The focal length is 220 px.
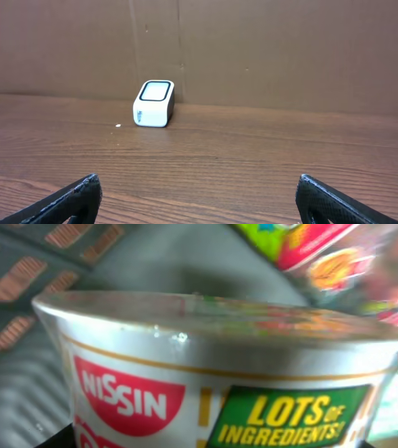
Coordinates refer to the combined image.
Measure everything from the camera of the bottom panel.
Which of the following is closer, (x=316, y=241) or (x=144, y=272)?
(x=316, y=241)

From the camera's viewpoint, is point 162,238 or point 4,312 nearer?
point 4,312

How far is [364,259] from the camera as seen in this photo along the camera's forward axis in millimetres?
105

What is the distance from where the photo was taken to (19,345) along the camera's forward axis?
139 mm

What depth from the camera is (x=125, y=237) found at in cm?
14.3

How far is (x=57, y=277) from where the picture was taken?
11.4 centimetres

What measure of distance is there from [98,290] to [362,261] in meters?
0.153

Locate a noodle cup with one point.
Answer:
[216, 390]

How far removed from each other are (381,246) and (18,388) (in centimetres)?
23.3

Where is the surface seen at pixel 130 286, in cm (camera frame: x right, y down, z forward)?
(-4.5, -3.3, 14.6)

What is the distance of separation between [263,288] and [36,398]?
0.578 ft

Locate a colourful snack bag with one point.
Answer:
[311,247]

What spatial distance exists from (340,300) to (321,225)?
4.4 centimetres

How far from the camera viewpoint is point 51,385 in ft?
0.511

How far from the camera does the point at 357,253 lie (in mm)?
104

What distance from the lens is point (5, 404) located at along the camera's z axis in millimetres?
154

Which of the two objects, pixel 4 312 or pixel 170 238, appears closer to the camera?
pixel 4 312

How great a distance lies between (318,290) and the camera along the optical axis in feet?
0.403

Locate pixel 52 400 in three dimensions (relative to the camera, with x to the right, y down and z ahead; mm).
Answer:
(-104, 46, 157)
